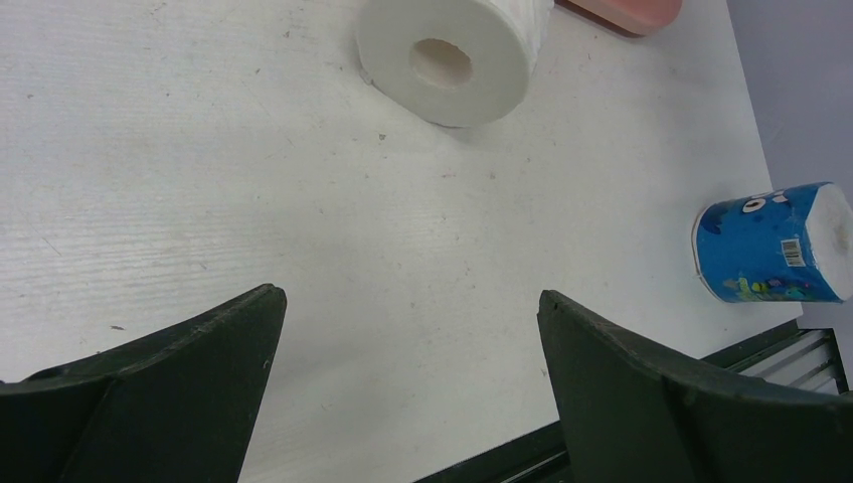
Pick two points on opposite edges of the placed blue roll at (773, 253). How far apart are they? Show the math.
Physical size ≈ 10.4 cm
Edge pixels: (773, 192), (773, 300)
Size in the image = 300 - 192 = 108 px
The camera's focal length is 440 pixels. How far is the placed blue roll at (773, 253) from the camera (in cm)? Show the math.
Depth = focal length * physical size / size in the image = 440 * 10.4 / 108 = 42.4 cm
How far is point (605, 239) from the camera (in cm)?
39.0
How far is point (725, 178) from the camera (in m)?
0.518
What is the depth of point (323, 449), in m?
0.243
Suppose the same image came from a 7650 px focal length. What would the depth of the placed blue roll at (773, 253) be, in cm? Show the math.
Depth = focal length * physical size / size in the image = 7650 * 10.4 / 108 = 736.7 cm
